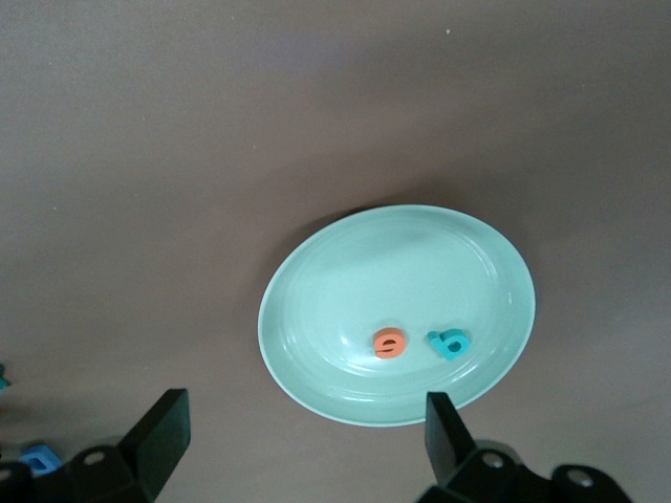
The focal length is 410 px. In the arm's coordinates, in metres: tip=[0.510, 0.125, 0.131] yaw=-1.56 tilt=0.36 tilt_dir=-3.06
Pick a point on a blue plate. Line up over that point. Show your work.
Blue plate: pixel (417, 269)
Going straight down, the gripper lands at: (315, 255)
Offset right in the image ≈ 0.074 m
Offset up in the image ≈ -0.016 m
Image right, in the arm's axes = (cos(yaw), sin(yaw)) = (cos(-1.56), sin(-1.56)) = (0.011, -1.000)
Image up, in the arm's axes = (-sin(yaw), cos(yaw)) = (1.000, 0.011)
Move = offset right × image right + offset up × image up = 0.074 × (0.011, -1.000) + (-0.016) × (1.000, 0.011) = (-0.015, -0.074) m
Goal = tip + move = (0.510, 0.125) + (-0.015, -0.074) = (0.495, 0.051) m
Length of the move = √((-0.015)² + (-0.074)²) = 0.076 m
Lined up before moving (within 0.02 m)? 0.076 ≥ 0.02, so no
